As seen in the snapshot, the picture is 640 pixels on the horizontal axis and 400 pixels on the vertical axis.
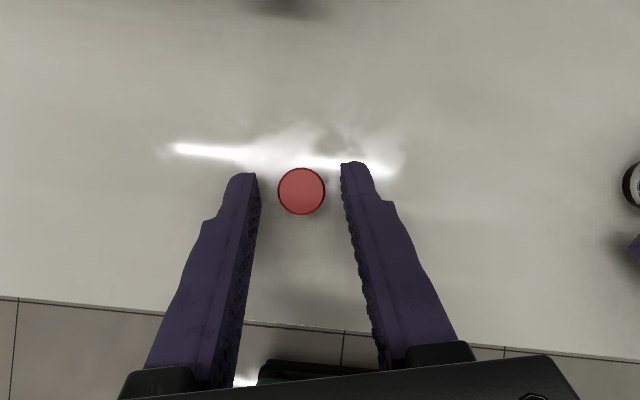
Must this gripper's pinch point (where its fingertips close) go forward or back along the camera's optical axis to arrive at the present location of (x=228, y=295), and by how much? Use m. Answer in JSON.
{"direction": "back", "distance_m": 0.071}

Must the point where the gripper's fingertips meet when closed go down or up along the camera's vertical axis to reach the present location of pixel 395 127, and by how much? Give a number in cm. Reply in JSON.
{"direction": "up", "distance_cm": 2.6}

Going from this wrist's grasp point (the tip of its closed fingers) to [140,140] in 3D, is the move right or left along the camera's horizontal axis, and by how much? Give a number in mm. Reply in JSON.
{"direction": "left", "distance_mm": 71}

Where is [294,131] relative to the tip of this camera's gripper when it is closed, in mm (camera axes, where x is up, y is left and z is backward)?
(24, 3, -6)

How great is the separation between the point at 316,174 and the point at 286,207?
0.060 feet

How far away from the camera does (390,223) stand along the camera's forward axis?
4.62 inches

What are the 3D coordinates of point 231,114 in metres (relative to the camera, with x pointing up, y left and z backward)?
(0.038, 0.039, -0.174)

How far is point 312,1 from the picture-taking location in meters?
0.174

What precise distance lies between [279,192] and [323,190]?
1.8cm

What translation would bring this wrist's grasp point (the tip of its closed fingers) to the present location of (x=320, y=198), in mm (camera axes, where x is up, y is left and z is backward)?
(-6, -9, 7)

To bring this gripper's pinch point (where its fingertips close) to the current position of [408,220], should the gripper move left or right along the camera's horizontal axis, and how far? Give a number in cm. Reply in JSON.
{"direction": "right", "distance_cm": 4.8}

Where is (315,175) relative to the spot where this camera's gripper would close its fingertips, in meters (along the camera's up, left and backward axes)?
(0.004, -0.007, 0.007)

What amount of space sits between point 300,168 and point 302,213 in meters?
0.019

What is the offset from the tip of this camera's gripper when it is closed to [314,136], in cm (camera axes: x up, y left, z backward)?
(2.2, -0.6, -0.6)

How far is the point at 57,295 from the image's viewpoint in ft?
0.571

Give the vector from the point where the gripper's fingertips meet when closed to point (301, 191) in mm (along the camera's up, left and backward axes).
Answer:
(-3, -1, 7)

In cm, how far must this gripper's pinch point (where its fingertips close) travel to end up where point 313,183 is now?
0.9

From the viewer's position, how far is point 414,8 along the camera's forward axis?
17.4 centimetres

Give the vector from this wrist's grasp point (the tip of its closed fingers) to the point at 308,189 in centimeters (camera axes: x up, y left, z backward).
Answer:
(-0.2, -0.4, 0.7)

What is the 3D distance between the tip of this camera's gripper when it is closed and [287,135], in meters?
0.024
